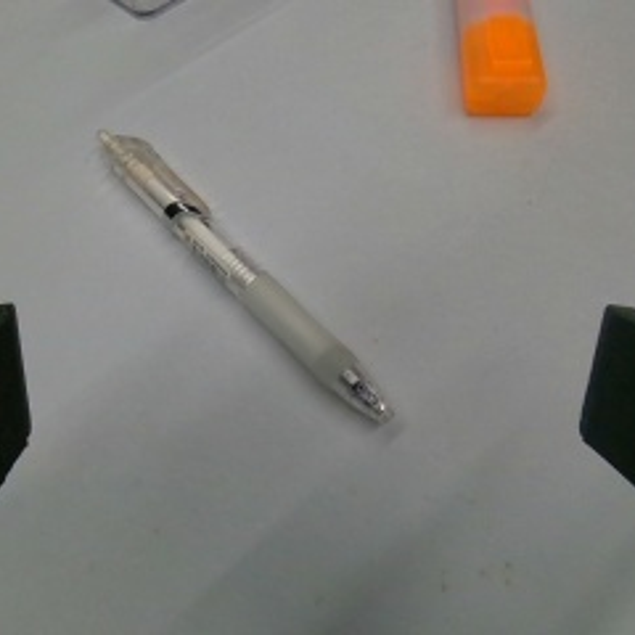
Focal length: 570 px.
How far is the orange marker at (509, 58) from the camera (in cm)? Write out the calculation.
True span ≈ 2.9 cm
Opposite edges: (459, 58), (543, 58)
Span in the image = 543 - 459 = 84 px
Distance = focal length * true span / span in the image = 570 * 2.9 / 84 = 19.7 cm
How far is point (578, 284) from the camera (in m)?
0.165
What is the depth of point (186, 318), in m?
0.177
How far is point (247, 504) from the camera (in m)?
0.145
